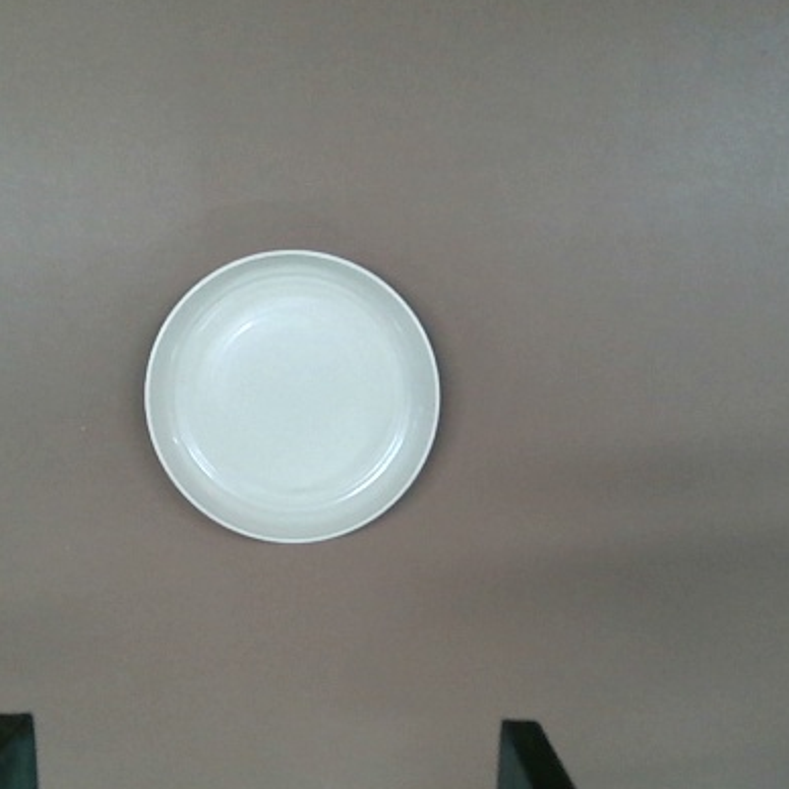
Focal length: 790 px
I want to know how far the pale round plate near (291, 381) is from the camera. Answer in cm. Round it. 55
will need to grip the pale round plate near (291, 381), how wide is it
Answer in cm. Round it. 20
